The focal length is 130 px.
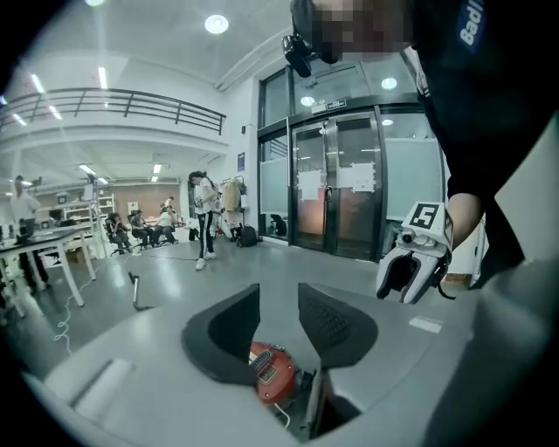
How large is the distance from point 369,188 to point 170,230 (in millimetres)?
4932

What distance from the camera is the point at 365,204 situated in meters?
1.884

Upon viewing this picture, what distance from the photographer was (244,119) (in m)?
2.888

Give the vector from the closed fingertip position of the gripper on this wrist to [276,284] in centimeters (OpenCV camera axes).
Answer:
(-3.2, 73.2, 141.6)

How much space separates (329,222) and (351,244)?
0.557 meters

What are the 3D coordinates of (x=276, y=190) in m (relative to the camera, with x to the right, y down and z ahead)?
(-0.045, -0.690, 3.008)

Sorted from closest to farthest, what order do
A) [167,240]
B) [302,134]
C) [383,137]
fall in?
[383,137] → [302,134] → [167,240]

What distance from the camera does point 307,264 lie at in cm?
201.4

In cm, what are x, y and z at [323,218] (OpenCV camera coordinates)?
(83.8, -3.3, 237.0)

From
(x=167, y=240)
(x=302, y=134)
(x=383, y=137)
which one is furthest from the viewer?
(x=167, y=240)

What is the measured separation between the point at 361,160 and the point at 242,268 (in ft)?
8.298

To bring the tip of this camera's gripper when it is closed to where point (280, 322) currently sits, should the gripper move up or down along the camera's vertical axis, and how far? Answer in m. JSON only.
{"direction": "down", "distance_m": 0.806}

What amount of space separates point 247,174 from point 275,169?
68.8cm

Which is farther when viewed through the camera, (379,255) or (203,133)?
(203,133)

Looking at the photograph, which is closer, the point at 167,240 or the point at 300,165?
the point at 300,165

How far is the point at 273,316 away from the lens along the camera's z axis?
3.308ft

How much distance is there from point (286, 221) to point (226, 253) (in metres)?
1.454

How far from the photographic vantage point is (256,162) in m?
3.135

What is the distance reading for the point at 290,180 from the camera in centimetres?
263.1

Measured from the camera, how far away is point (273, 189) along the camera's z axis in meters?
3.054

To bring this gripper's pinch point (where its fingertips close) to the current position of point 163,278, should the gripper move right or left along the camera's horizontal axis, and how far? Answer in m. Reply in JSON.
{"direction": "left", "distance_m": 1.528}

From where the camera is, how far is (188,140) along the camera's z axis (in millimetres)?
2605

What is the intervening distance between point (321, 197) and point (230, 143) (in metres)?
3.006

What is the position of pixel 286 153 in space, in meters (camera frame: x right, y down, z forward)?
(0.189, -1.490, 2.727)

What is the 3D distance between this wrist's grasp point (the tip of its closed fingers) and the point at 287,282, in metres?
1.620

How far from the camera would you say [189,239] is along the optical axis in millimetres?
3155

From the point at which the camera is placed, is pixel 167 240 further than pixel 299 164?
Yes
